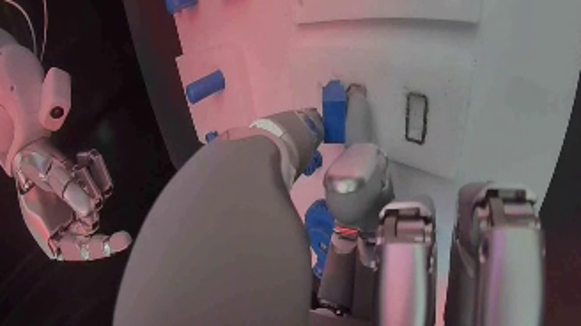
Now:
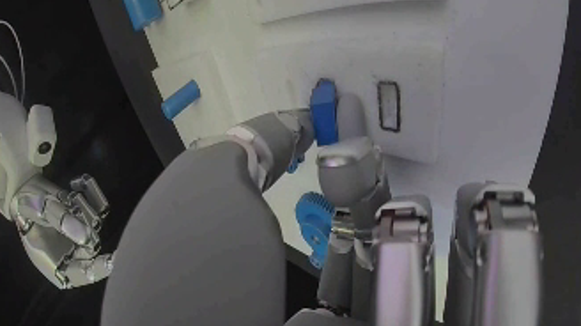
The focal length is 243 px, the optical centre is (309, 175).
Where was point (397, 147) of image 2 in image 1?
[417, 159]
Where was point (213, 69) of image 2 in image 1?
[241, 63]
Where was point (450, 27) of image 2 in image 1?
[479, 50]
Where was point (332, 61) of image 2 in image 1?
[364, 68]
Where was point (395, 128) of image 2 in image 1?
[420, 140]
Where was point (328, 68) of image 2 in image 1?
[360, 75]
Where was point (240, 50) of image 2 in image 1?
[272, 48]
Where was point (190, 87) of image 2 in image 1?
[215, 77]
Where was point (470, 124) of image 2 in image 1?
[489, 144]
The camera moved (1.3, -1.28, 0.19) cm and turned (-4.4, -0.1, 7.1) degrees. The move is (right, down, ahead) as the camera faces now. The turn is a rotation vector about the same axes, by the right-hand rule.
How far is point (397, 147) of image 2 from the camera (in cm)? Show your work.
Match in image 1: (417, 159)
Lens distortion: too large to triangulate
Depth ≈ 12.9 cm
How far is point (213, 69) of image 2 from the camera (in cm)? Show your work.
Match in image 1: (241, 63)
Lens distortion: too large to triangulate
Depth ≈ 18.7 cm
